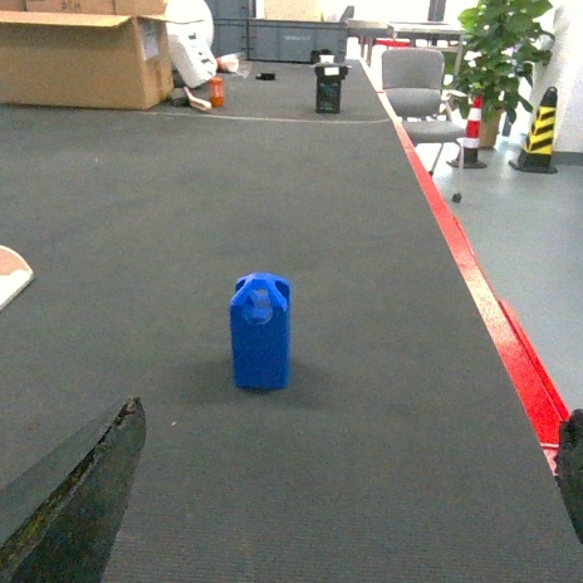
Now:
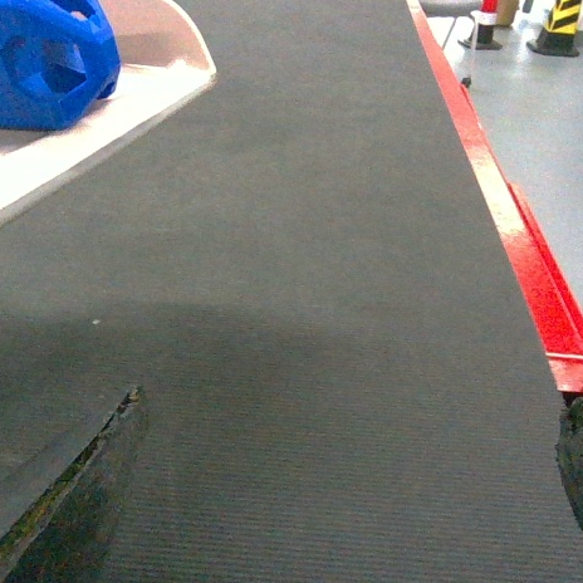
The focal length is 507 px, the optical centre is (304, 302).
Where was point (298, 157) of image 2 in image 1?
[323, 282]
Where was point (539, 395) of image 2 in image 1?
[538, 479]
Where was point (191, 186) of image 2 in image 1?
hidden
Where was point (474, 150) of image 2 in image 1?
[469, 273]
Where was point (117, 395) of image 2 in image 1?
[197, 482]
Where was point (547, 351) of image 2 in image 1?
[541, 442]
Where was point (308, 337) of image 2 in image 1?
[346, 433]
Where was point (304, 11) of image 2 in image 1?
[316, 154]
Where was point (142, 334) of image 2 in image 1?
[212, 433]
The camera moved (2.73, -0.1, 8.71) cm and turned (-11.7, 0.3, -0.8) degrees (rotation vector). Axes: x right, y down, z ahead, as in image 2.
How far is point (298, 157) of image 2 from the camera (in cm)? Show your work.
Same point in image 1: (323, 282)
Lens distortion: small
Corrected for the turn = (323, 282) rotated by (11.7, -0.3, 0.8) degrees = (322, 176)
Disparity in x = 322 - 298 = 24 px
Pixels from centre = 322 - 304 = 18 px
Depth = (focal length × move right - pixels from centre × move ahead) / disparity = (507 × 2.73 - 18 × 8.71) / 24 = (1384.11 - 156.78) / 24 = 1227.33 / 24 = 51.1 cm
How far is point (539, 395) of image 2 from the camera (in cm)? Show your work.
Same point in image 1: (538, 479)
Lens distortion: small
Corrected for the turn = (538, 479) rotated by (11.7, -0.3, 0.8) degrees = (522, 372)
Disparity in y = 372 - 395 = -23 px
Pixels from centre = 372 - 302 = 70 px
Depth = (focal length × move down - pixels from centre × move ahead) / disparity = (507 × (-0.1) - 70 × 8.71) / (-23) = (-50.7 - 609.7) / (-23) = -660.4 / (-23) = 28.7 cm
